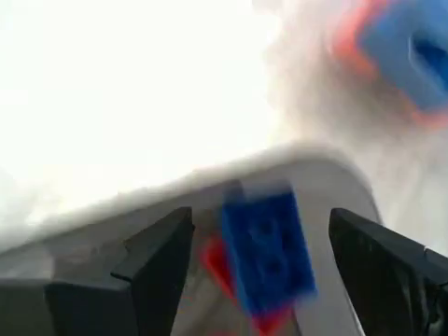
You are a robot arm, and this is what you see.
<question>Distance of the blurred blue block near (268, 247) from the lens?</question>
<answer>12.9 cm.</answer>
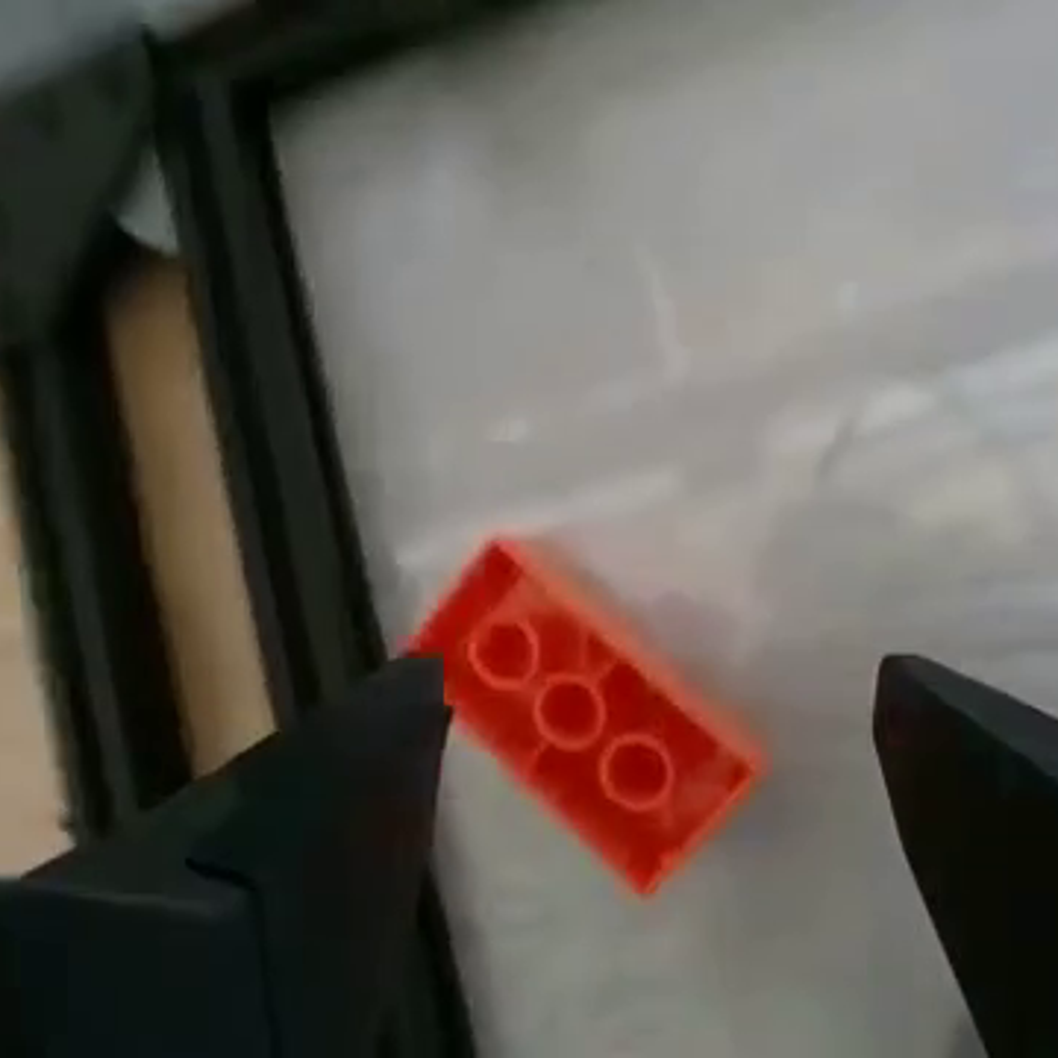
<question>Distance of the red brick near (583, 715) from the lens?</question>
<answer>17.2 cm.</answer>
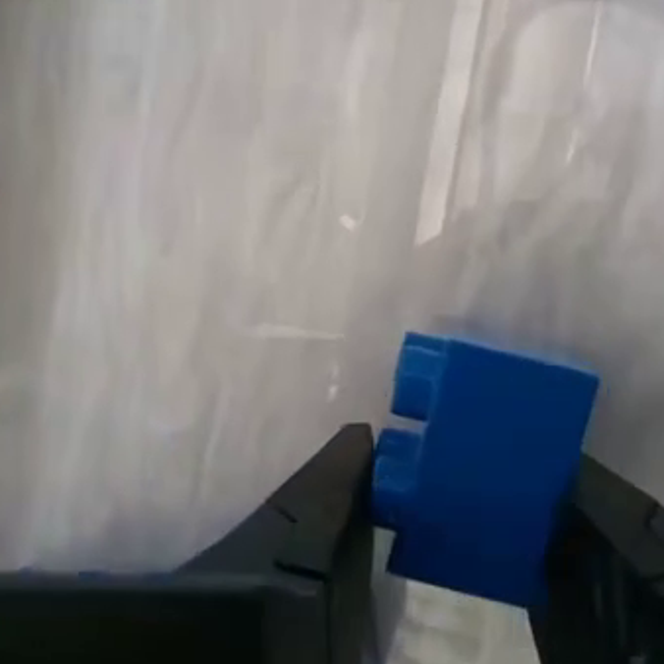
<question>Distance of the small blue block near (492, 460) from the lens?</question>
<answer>7.9 cm.</answer>
